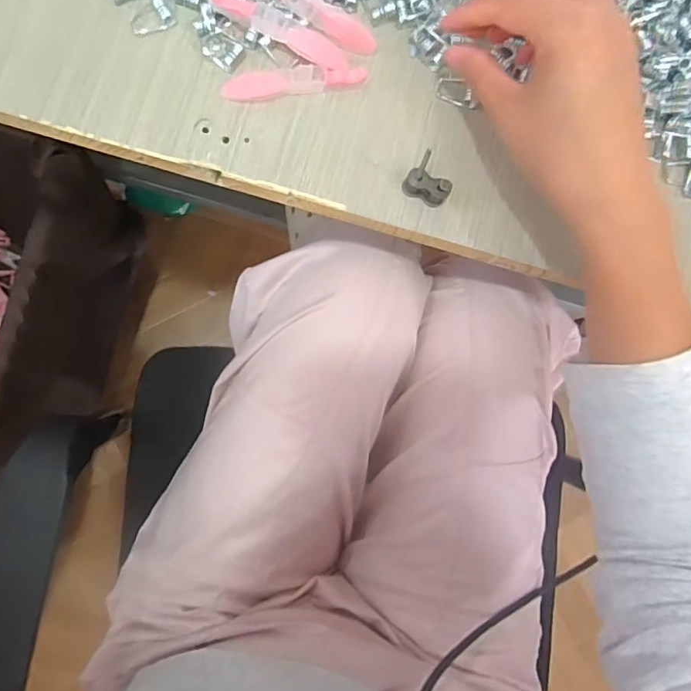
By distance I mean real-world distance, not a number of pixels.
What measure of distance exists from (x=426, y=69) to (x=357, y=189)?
0.269 ft

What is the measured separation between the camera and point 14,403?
59.1 centimetres

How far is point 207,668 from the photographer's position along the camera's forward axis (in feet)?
1.170

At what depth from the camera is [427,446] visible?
37.9 cm

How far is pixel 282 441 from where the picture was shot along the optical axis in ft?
1.181

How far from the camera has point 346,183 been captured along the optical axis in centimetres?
28.4

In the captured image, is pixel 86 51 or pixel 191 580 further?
pixel 191 580

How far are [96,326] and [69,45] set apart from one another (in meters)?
0.578

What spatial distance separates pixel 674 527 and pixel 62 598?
92.2 centimetres

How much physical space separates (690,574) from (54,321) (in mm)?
663

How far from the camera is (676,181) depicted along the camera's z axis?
12.40 inches

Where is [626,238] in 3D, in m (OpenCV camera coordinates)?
(0.124, -0.048, 0.242)

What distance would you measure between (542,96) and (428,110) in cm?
7.4

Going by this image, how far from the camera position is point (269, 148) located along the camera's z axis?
278 millimetres

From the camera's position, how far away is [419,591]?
1.334ft

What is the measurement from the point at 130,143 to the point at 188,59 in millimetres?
56

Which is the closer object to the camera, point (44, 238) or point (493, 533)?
point (493, 533)

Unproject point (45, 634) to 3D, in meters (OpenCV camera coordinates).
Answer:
(-0.480, 0.461, 0.847)

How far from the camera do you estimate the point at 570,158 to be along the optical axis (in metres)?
0.238

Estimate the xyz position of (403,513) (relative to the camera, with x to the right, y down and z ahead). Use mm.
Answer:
(42, 124, 407)

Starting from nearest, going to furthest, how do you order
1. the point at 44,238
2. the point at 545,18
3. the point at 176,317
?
the point at 545,18 → the point at 44,238 → the point at 176,317

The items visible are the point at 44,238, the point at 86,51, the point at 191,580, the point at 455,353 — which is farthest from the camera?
the point at 44,238
